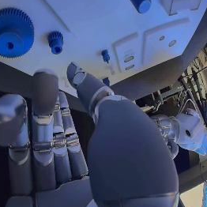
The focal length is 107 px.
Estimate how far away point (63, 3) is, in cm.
8.6
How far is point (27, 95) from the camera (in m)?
0.24
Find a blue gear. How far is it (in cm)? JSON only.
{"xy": [10, 32], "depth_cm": 8.1}
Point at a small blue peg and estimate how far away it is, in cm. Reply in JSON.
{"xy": [54, 42], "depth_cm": 12.3}
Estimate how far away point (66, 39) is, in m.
0.14
